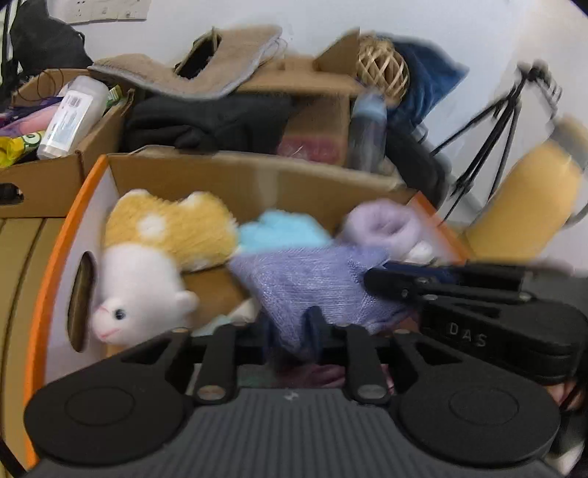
Please determine whether the surface at (425, 224) is closer to the camera than the surface at (91, 185). Return JSON. Answer: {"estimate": false}
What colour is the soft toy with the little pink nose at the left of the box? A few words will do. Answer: White
Need depth of the surface at (437, 383) from the camera. I need it in cm. Return JSON. Answer: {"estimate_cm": 5.7}
Which is more close to camera, the purple knitted cloth seen at (312, 283) or the open cardboard box seen at (235, 176)? Return JSON. Answer: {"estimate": "purple knitted cloth"}
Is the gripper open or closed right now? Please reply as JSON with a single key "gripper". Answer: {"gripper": "closed"}
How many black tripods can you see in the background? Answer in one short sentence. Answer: There is one black tripod in the background.
